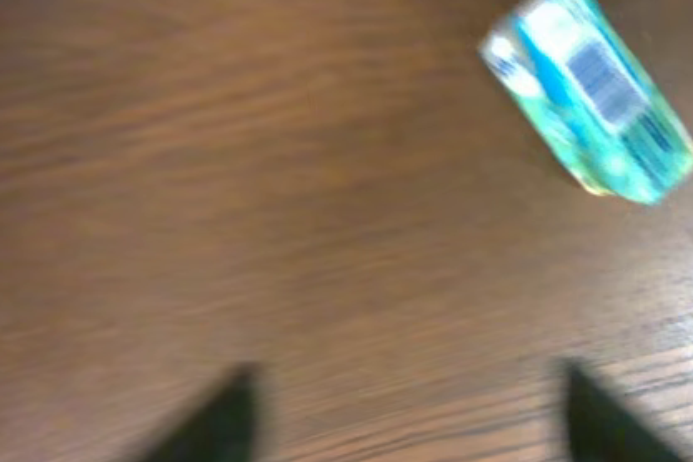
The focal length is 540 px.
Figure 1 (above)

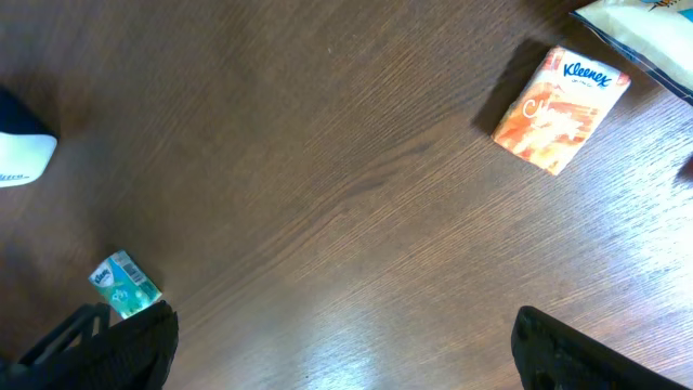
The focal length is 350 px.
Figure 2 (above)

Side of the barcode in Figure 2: left.
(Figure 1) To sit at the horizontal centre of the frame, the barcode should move left.
